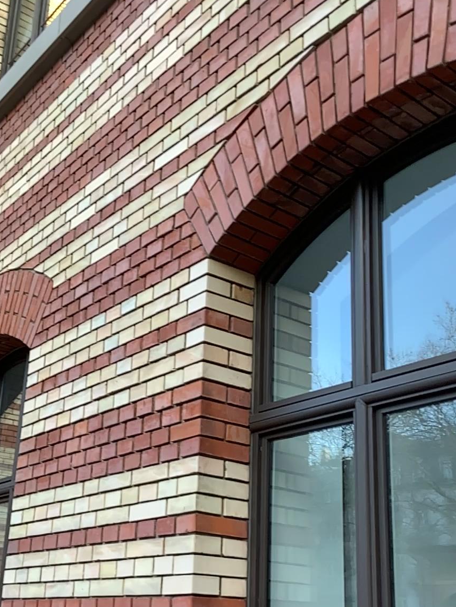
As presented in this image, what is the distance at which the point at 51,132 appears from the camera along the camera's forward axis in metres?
5.05

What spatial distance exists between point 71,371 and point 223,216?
1221mm

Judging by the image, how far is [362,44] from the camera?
2.89m

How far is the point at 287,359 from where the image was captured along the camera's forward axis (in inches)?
138

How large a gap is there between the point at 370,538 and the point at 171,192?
1.77m

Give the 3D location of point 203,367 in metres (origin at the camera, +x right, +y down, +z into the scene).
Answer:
(-0.09, 0.24, 3.21)

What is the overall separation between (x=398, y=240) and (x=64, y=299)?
1.69 m

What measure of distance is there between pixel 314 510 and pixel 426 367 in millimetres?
914

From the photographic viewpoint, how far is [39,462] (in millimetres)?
4030

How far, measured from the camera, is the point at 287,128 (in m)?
3.09

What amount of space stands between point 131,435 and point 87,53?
8.12 feet

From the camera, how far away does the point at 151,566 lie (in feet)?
10.0

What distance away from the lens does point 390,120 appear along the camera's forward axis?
284 centimetres

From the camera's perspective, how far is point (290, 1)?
3.29 metres

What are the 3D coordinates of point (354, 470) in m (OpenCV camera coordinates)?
(0.41, 0.54, 2.69)

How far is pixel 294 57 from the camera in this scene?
3206 mm

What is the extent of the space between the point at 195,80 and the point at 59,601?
7.55 feet

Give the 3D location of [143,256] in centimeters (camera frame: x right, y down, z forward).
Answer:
(-37, -21, 374)
